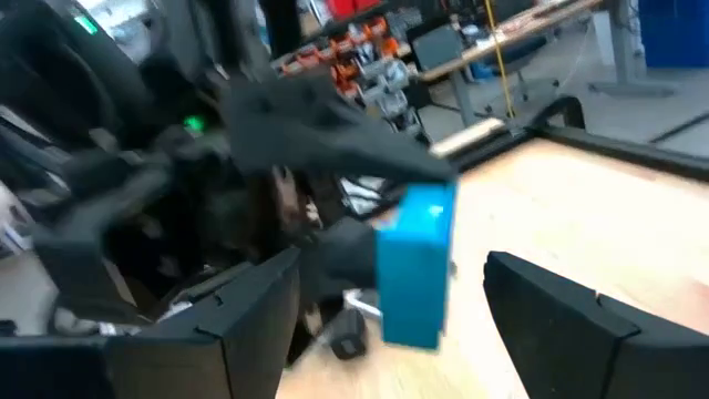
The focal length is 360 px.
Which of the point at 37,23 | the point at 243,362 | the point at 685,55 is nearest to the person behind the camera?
the point at 243,362

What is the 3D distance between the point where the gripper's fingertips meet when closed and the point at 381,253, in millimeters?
17

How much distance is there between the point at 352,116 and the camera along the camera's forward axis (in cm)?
14.8

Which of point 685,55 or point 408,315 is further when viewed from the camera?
point 685,55

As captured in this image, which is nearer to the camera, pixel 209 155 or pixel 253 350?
pixel 253 350

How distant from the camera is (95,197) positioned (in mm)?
127

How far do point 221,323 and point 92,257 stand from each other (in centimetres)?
8.6

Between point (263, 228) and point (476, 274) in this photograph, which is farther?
point (476, 274)

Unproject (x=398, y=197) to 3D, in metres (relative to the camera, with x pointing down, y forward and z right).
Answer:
(-0.006, 0.599, 0.070)

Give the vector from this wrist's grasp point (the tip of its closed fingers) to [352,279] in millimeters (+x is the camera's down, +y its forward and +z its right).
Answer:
(15, 42, -12)

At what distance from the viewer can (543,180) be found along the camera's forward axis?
48.9cm

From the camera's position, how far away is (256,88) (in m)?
0.126

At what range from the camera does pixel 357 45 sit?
202.7 cm

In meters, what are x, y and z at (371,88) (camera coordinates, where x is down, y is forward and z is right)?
(-0.663, 2.097, 0.090)

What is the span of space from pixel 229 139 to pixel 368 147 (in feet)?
0.168

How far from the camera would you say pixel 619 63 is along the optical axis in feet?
8.579

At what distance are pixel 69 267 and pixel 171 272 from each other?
33 millimetres

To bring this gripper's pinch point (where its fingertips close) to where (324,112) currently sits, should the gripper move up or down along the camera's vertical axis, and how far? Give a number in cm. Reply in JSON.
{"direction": "up", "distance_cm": 5.6}

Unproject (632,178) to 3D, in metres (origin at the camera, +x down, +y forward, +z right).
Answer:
(-0.026, 0.414, 0.321)

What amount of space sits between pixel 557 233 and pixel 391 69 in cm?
189.2

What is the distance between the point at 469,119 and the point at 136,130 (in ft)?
8.678

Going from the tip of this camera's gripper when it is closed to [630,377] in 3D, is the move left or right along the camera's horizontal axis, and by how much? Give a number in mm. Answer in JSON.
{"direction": "right", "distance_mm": 32}

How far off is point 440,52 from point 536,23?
0.596m

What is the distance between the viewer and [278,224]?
0.165m

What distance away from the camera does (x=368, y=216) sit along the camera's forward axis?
0.602m

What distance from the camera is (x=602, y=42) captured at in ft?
9.490

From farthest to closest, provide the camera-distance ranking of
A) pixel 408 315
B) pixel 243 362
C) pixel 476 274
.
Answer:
pixel 476 274 > pixel 408 315 > pixel 243 362
